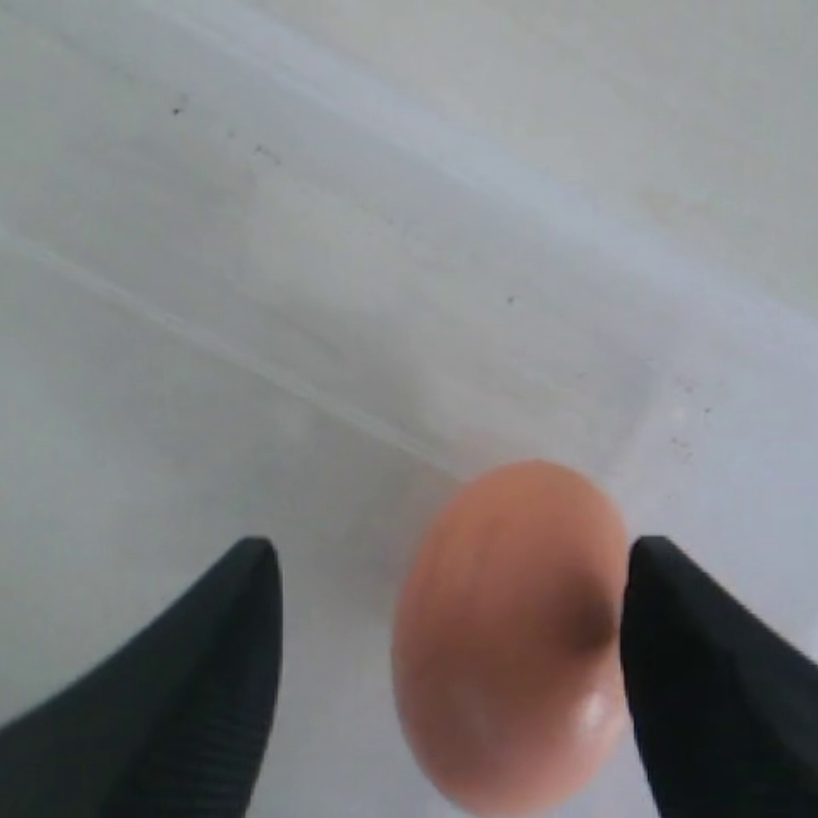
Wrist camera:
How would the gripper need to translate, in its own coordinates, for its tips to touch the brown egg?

right 0.3 in, down 0.7 in, back 0.1 in

